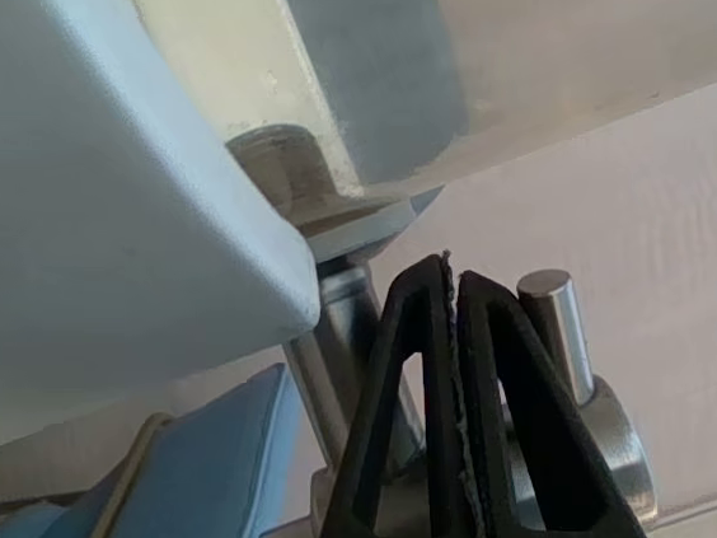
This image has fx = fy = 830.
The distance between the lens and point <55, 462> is 50 inches.
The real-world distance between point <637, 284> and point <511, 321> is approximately 42 inches.
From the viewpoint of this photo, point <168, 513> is 33 inches away.
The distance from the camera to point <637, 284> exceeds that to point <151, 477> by 7 inches.
